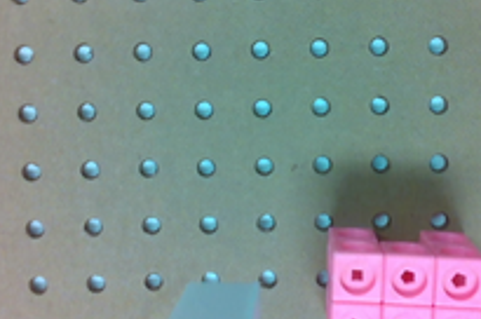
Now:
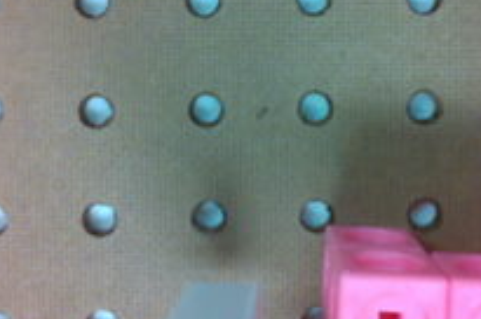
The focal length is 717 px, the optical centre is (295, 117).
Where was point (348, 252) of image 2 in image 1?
[338, 241]
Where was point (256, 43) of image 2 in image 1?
[290, 131]
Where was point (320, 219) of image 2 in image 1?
[325, 223]
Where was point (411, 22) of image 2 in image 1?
[373, 119]
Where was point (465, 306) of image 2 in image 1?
[392, 266]
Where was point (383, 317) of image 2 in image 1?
[354, 272]
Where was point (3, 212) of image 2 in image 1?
[158, 221]
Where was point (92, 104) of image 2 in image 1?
[203, 163]
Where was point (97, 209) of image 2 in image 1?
[207, 219]
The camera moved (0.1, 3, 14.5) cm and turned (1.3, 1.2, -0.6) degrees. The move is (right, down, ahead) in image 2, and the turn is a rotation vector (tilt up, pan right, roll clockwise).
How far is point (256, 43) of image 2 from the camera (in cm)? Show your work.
In image 1: (290, 131)
Lens distortion: small
With the camera's turn undone = (290, 131) rotated by (-1.3, -1.2, 0.6) degrees = (275, 147)
Disparity in y = 147 − 43 = 104 px
Pixels from centre = 147 − 117 = 30 px
Depth = (focal length × move down − pixels from centre × move ahead) ÷ disparity = (717 × 3 − 30 × 14.5) ÷ 104 = (2151 − 435) ÷ 104 = 1716 ÷ 104 = 16.5 cm
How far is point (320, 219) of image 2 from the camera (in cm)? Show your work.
In image 1: (325, 223)
Lens distortion: small
With the camera's turn undone = (325, 223) rotated by (-1.3, -1.2, 0.6) degrees = (309, 240)
Disparity in y = 240 − 219 = 21 px
Pixels from centre = 240 − 117 = 123 px
Depth = (focal length × move down − pixels from centre × move ahead) ÷ disparity = (717 × 3 − 123 × 14.5) ÷ 21 = (2151 − 1783.5) ÷ 21 = 367.5 ÷ 21 = 17.5 cm
